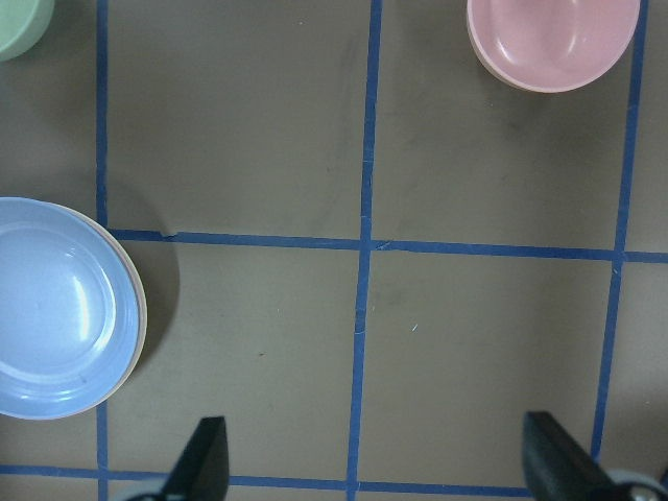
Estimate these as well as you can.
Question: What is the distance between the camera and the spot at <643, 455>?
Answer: The depth is 18.7 in.

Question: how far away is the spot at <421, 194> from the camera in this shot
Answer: The camera is 17.7 in from the spot at <421, 194>.

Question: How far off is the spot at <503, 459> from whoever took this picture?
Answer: I'd estimate 18.6 in.

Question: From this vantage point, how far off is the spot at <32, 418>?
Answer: Estimated at 17.4 in.

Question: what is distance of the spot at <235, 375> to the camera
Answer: The spot at <235, 375> sits about 18.4 in away.

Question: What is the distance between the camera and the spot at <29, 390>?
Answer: It's roughly 17.8 in from the lens.

